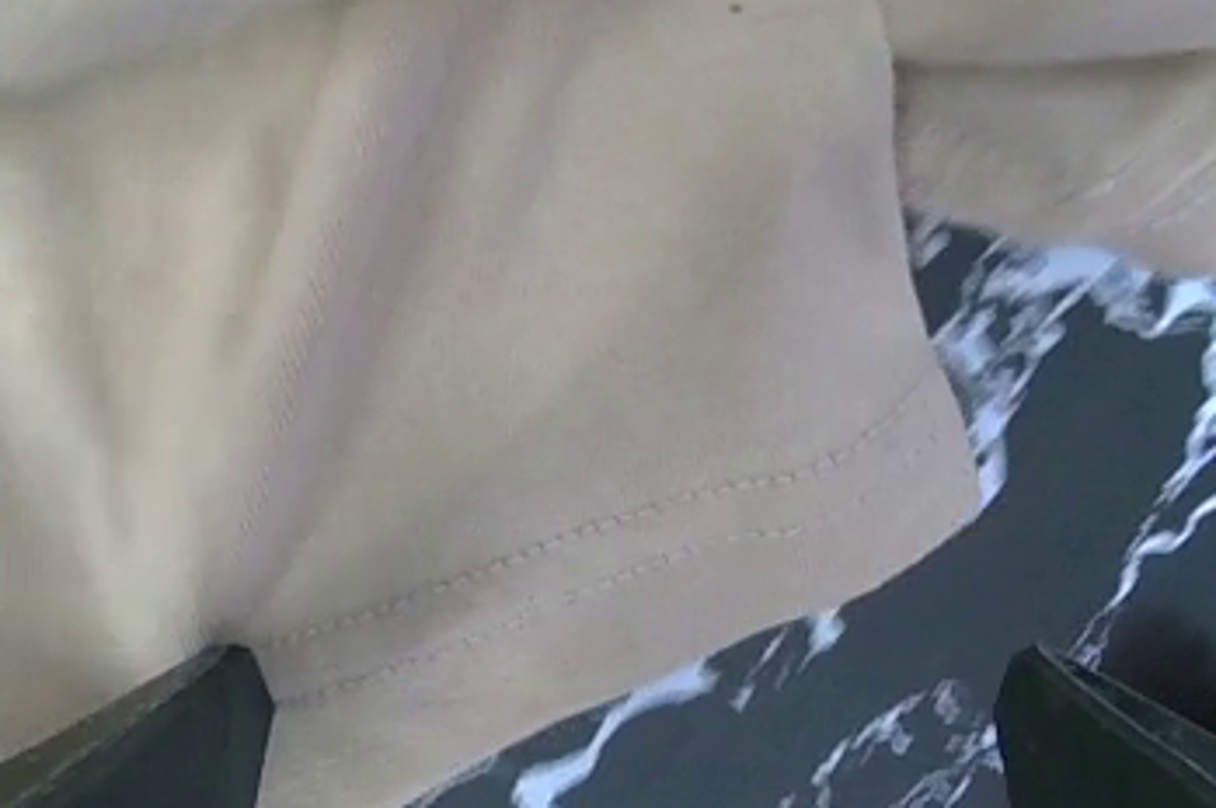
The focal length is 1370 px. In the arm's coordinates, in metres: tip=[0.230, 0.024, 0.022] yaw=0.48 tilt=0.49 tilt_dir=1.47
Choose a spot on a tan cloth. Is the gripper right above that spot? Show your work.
Tan cloth: at (172, 148)
Going straight down, the gripper lands at: (603, 652)
Error right in the picture: about -0.037 m
Error up in the picture: about 0.059 m
Picture right, in the arm's axes = (cos(yaw), sin(yaw)) = (cos(0.48), sin(0.48)) = (0.887, 0.462)
Picture up, in the arm's axes = (-sin(yaw), cos(yaw)) = (-0.462, 0.887)
Move = error right * picture right + error up * picture up = -0.037 * (0.887, 0.462) + 0.059 * (-0.462, 0.887) = (-0.060, 0.035) m
New position = tip + move = (0.230, 0.024) + (-0.060, 0.035) = (0.170, 0.059) m
Distance to move = sqrt((-0.060)^2 + 0.035^2) = 0.069 m
Lined up (within 0.02 m)? 0.069 >= 0.02, so no
